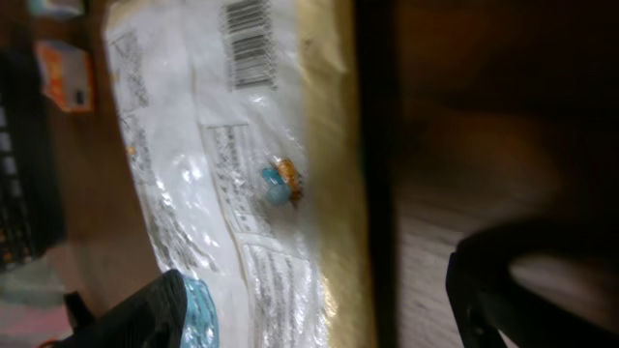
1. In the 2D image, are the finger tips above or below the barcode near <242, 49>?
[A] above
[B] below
[B]
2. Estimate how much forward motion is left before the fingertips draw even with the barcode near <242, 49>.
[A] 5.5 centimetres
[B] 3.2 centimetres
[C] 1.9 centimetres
[B]
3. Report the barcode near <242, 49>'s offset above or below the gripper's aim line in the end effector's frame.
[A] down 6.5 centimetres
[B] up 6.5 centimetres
[B]
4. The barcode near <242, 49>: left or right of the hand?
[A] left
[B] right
[A]
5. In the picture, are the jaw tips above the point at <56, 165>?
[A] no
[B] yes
[A]
